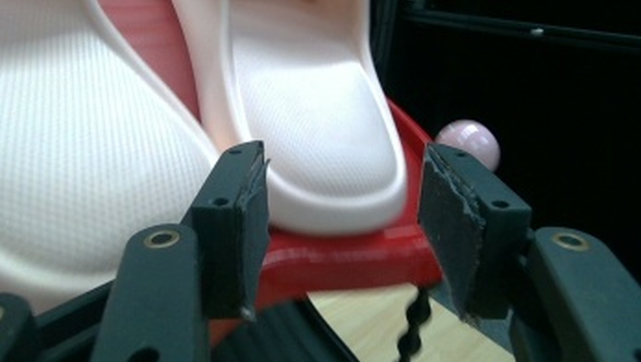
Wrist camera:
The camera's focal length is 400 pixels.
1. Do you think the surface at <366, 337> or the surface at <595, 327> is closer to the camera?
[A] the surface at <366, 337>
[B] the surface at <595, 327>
B
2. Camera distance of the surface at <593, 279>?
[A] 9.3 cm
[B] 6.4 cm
B
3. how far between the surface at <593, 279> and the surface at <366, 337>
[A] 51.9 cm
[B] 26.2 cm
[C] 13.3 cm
A
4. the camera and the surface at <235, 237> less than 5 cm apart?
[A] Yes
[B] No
B
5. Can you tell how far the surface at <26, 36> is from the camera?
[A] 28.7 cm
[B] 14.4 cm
B
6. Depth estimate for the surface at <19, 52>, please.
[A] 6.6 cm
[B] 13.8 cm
B
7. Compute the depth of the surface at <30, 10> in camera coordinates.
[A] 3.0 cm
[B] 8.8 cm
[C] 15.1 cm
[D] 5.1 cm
C
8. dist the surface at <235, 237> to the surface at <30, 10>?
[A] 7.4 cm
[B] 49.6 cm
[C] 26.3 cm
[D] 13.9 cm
D
